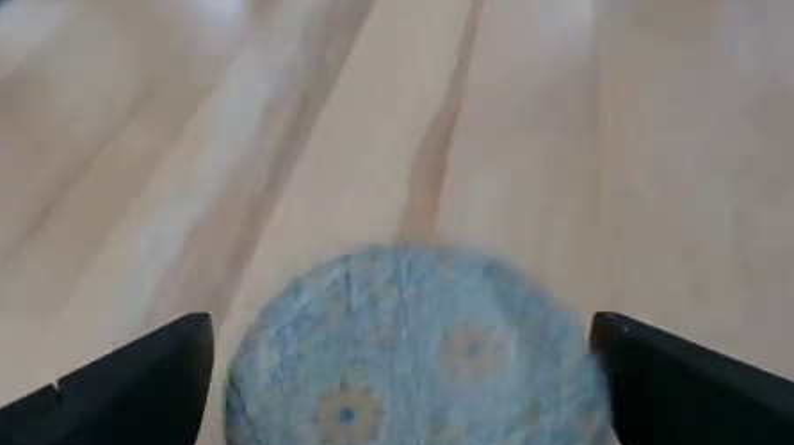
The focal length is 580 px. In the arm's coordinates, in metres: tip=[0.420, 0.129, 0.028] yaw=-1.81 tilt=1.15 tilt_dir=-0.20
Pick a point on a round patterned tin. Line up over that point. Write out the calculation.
Round patterned tin: at (421, 394)
Where the gripper would land: (398, 336)
Error right in the picture ≈ 0.002 m
Error up in the picture ≈ -0.020 m
Picture right, in the arm's axes = (cos(yaw), sin(yaw)) = (cos(-1.81), sin(-1.81)) = (-0.237, -0.972)
Picture up, in the arm's axes = (-sin(yaw), cos(yaw)) = (0.972, -0.237)
Move = error right × picture right + error up × picture up = 0.002 × (-0.237, -0.972) + (-0.020) × (0.972, -0.237) = (-0.020, 0.003) m
New position = tip + move = (0.420, 0.129) + (-0.020, 0.003) = (0.400, 0.132) m
Length of the move = √((-0.020)² + 0.003²) = 0.02022 m
Already lined up (within 0.02 m)? 0.02022 ≥ 0.02, so no
